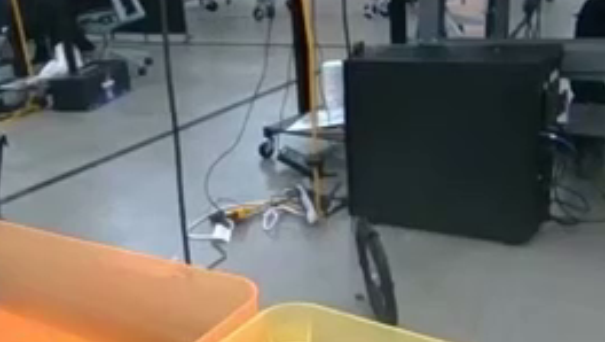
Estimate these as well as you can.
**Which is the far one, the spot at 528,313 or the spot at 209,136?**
the spot at 209,136

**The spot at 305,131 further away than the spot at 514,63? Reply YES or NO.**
YES

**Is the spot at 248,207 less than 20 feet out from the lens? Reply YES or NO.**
YES

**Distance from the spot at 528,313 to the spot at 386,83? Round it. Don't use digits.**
three feet

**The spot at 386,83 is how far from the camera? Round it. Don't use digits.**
eight feet

